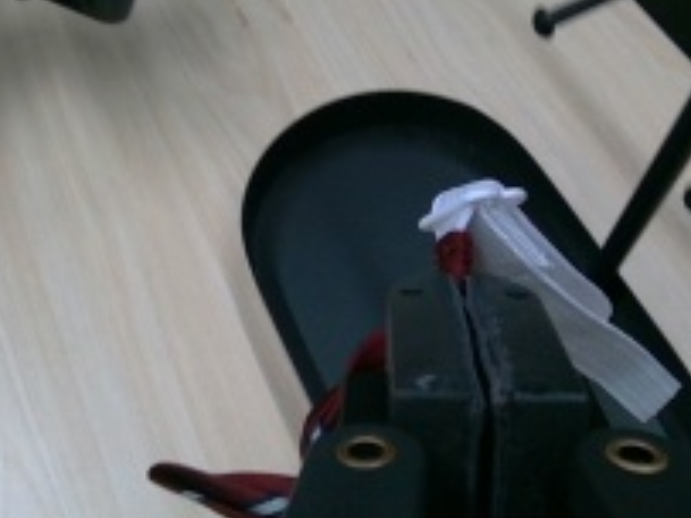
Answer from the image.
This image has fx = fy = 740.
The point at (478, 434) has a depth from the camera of 7.5 cm.
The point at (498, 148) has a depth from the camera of 39.4 cm.
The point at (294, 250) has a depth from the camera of 38.3 cm.
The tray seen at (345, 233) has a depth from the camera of 38.8 cm.
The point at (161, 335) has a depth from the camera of 36.2 cm.
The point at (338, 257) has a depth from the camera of 38.1 cm.
